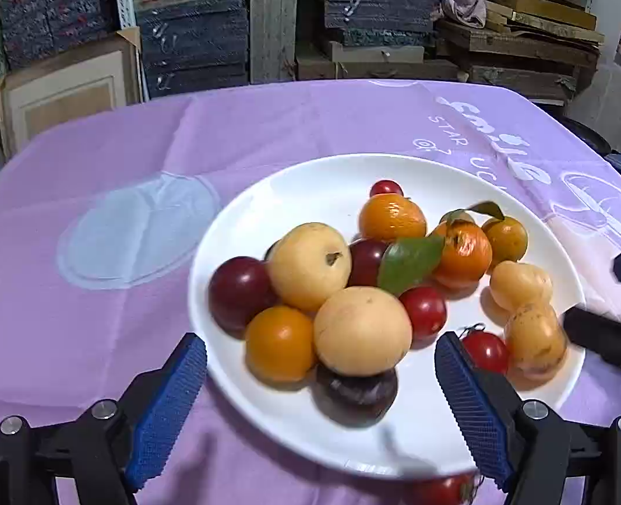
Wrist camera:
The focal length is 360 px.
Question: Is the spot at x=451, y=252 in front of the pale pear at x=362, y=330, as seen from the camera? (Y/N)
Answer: N

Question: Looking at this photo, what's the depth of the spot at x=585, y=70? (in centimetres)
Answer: I'd say 117 centimeters.

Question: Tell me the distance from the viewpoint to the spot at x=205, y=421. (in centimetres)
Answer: 18 centimeters, roughly.

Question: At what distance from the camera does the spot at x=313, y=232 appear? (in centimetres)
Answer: It's about 18 centimeters away.

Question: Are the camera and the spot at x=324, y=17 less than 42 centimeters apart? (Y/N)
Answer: N

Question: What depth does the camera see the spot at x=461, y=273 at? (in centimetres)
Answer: Somewhere near 21 centimeters.

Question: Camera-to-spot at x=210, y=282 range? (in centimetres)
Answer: It's about 19 centimeters away.

